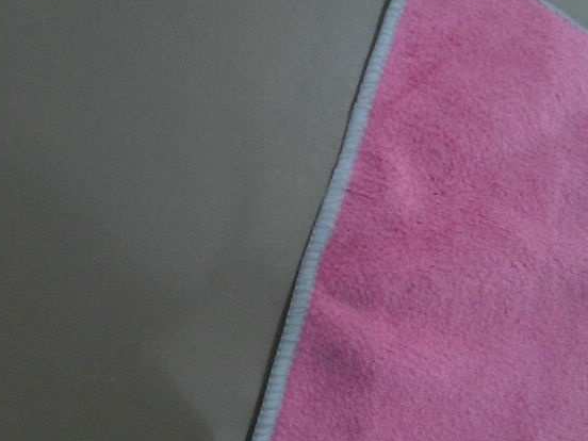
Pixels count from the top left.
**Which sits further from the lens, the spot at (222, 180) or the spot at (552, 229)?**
It's the spot at (552, 229).

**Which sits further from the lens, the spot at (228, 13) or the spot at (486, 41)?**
It's the spot at (486, 41).

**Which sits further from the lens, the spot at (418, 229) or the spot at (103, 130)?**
It's the spot at (418, 229).

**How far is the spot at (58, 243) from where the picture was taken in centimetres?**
The depth is 14.4 centimetres.

